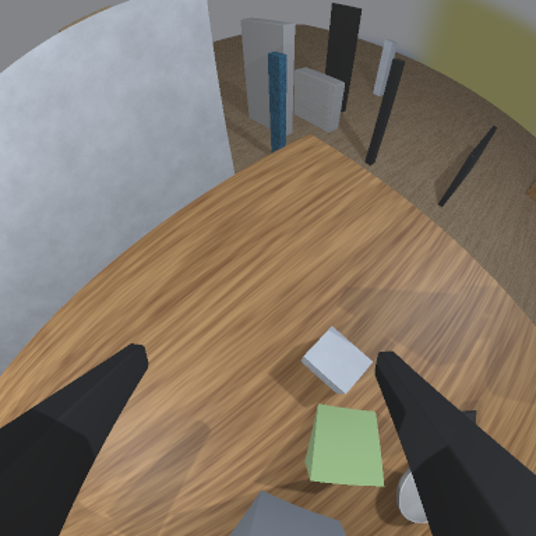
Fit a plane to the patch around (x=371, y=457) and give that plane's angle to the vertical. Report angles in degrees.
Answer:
46°
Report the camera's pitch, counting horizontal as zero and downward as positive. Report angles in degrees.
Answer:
63°
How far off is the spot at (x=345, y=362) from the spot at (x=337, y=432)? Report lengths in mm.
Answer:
51 millimeters
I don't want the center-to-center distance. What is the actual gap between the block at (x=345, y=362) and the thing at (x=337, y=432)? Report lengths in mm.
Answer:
10 millimeters
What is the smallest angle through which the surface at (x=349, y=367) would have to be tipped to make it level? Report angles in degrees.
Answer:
0°
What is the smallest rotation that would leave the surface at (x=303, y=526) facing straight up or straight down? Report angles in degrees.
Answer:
90°
